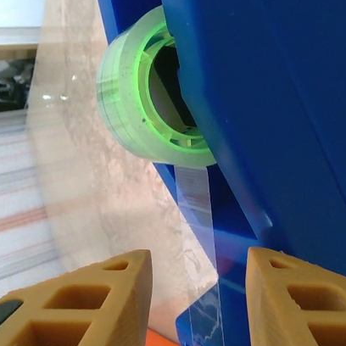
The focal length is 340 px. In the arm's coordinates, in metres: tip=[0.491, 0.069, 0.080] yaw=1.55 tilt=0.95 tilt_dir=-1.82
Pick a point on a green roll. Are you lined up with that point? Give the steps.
Green roll: pixel (141, 95)
Where the gripper would land if lowered straight down: (237, 246)
Gap right in the picture ≈ -0.007 m
Gap up in the picture ≈ 0.048 m
Picture right, in the arm's axes = (cos(yaw), sin(yaw)) = (cos(1.55), sin(1.55)) = (0.021, 1.000)
Picture up, in the arm's axes = (-sin(yaw), cos(yaw)) = (-1.000, 0.021)
Move = gap right × picture right + gap up × picture up = -0.007 × (0.021, 1.000) + 0.048 × (-1.000, 0.021) = (-0.048, -0.006) m
New position = tip + move = (0.491, 0.069) + (-0.048, -0.006) = (0.443, 0.063) m
Distance to move = √((-0.048)² + (-0.006)²) = 0.048 m
Lined up (within 0.02 m)? 0.048 ≥ 0.02, so no
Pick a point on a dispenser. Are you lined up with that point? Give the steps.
Dispenser: pixel (294, 86)
Where the gripper would land if lowered straight down: (237, 246)
Gap right in the picture ≈ 0.011 m
Gap up in the picture ≈ 0.049 m
Picture right, in the arm's axes = (cos(yaw), sin(yaw)) = (cos(1.55), sin(1.55)) = (0.021, 1.000)
Picture up, in the arm's axes = (-sin(yaw), cos(yaw)) = (-1.000, 0.021)
Move = gap right × picture right + gap up × picture up = 0.011 × (0.021, 1.000) + 0.049 × (-1.000, 0.021) = (-0.049, 0.012) m
New position = tip + move = (0.491, 0.069) + (-0.049, 0.012) = (0.442, 0.081) m
Distance to move = √((-0.049)² + 0.012²) = 0.050 m
Lined up (within 0.02 m)? 0.050 ≥ 0.02, so no
